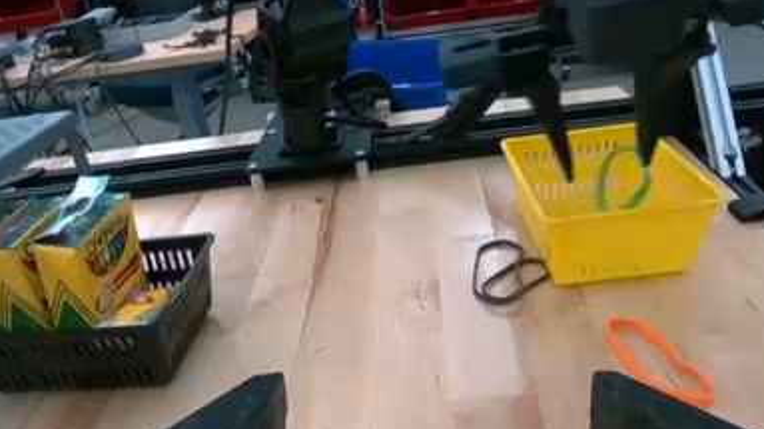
the yellow tray @ (611, 244) lateral displacement (cm): right: 13.1
the yellow-and-green crayon box @ (88, 246) sideways correction (cm): left: 17.9
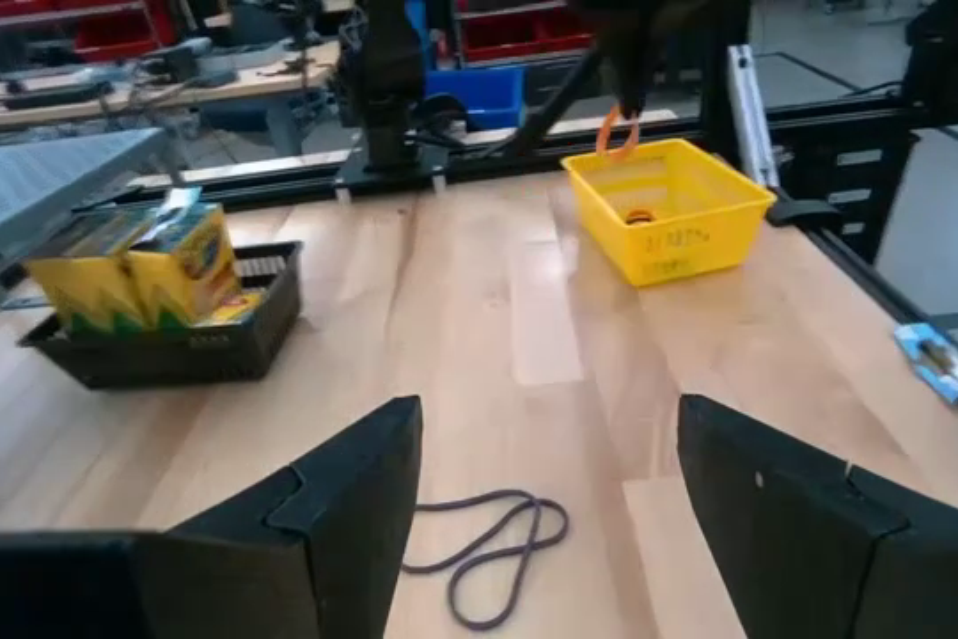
the yellow-and-green crayon box @ (183, 263) lateral displacement (cm): left: 20.5
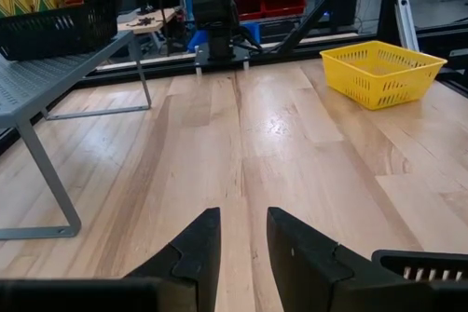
the yellow tray @ (371, 80) lateral displacement (cm): right: 20.1
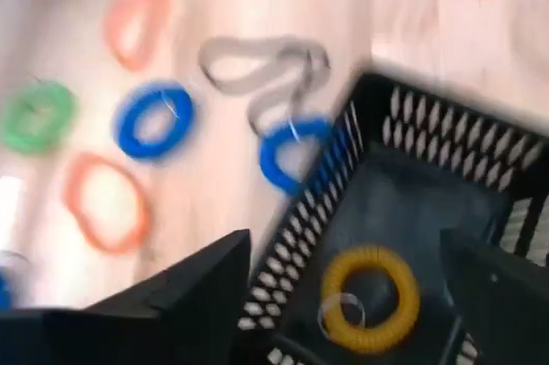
the yellow coil @ (369, 340) lateral displacement (cm): right: 1.5
